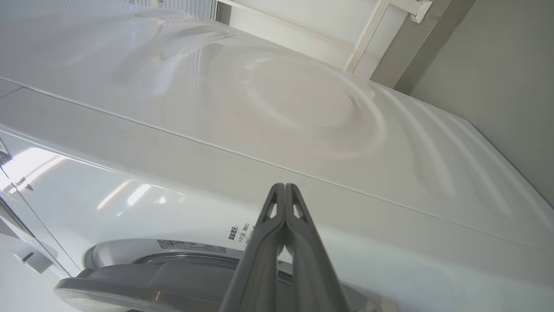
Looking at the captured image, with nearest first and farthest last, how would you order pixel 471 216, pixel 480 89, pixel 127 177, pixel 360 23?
pixel 127 177 < pixel 471 216 < pixel 480 89 < pixel 360 23

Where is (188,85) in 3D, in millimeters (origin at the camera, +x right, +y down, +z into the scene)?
(-106, -84, 262)

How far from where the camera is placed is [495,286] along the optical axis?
19.2 centimetres

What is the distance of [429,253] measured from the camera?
19.0 cm

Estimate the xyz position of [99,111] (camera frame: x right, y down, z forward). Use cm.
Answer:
(-15.5, -3.8, 18.8)

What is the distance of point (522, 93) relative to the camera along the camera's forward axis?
1.374ft

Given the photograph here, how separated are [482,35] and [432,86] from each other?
168 mm

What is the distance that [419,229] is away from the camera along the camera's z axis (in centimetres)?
20.7

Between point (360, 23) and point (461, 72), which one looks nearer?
point (461, 72)

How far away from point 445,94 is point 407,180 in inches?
20.63

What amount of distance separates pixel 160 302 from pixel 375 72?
0.964 m

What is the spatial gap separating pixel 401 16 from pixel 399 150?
682 millimetres

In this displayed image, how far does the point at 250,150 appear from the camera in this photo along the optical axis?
212 mm

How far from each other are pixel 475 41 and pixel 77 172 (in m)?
0.859

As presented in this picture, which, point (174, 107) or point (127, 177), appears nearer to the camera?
point (127, 177)

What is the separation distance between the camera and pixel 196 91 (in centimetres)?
25.8

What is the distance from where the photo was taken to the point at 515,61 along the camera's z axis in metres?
0.449

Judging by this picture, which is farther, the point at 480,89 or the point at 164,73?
the point at 480,89

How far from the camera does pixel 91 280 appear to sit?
0.199 m

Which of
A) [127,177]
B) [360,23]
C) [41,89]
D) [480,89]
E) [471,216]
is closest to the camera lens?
[127,177]

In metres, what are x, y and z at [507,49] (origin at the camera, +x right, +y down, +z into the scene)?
(0.528, -0.243, 0.474)

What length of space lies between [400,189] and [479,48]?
0.587 m

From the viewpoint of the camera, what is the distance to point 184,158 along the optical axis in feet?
0.593
